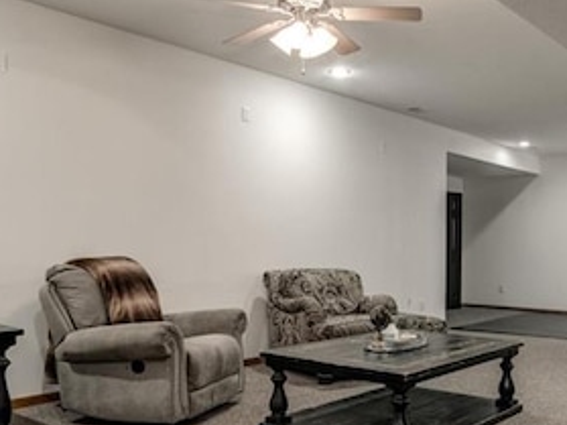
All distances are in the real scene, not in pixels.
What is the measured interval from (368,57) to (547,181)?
6129 millimetres

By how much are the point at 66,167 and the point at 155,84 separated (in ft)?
3.22

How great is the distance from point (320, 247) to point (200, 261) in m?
1.45

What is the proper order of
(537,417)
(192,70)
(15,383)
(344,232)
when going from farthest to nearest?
(344,232)
(192,70)
(15,383)
(537,417)

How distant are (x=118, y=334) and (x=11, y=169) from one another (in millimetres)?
1421

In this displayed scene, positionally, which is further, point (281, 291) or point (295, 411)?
point (281, 291)

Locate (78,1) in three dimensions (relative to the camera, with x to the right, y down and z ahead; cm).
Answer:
(-128, -135, 452)

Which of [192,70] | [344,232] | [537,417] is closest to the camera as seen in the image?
[537,417]

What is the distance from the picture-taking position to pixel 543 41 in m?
4.64

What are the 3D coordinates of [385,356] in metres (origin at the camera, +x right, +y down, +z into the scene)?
(0.58, 0.82, 3.63)

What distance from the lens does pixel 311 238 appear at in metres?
6.44

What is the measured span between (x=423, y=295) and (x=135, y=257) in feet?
12.9

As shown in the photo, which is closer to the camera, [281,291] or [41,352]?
[41,352]

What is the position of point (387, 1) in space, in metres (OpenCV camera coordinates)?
(0.66, -1.31, 4.08)

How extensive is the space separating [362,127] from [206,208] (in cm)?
228

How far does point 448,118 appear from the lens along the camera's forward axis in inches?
303

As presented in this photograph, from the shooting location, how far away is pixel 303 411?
4129 millimetres

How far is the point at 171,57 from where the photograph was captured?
538cm

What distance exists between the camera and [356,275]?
6425 mm

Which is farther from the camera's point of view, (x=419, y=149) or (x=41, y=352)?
(x=419, y=149)

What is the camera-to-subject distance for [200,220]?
5518 millimetres

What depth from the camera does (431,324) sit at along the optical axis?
535 cm

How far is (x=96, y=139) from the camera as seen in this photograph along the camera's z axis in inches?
194
